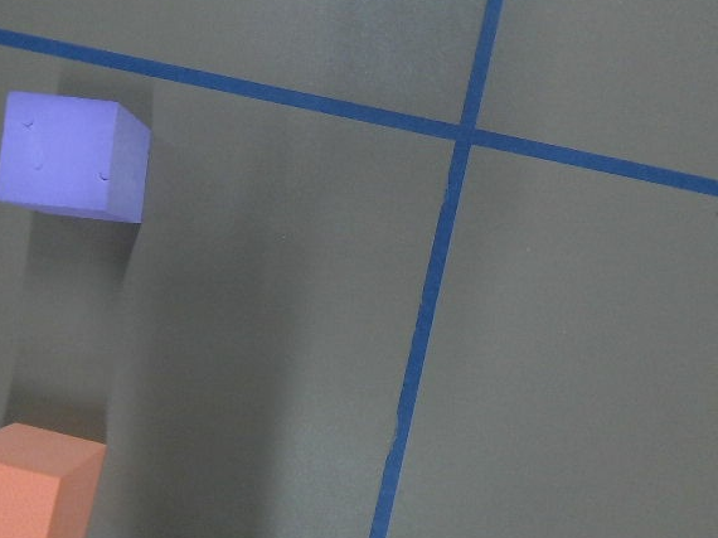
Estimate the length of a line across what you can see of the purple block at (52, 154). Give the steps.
True size ≈ 8.0 cm
Opposite edges: (1, 148), (146, 165)
Apparent size = √((146 - 1)² + (165 - 148)²) = 146 px
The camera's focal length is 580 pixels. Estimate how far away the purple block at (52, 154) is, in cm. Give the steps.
Distance = focal length · true size / apparent size = 580 · 8.0 / 146 = 31.8 cm
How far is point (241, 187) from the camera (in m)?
0.370
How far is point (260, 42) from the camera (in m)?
0.372
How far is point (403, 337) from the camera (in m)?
0.365
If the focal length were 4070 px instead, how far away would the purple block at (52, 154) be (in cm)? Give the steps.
Distance = focal length · true size / apparent size = 4070 · 8.0 / 146 = 223.0 cm
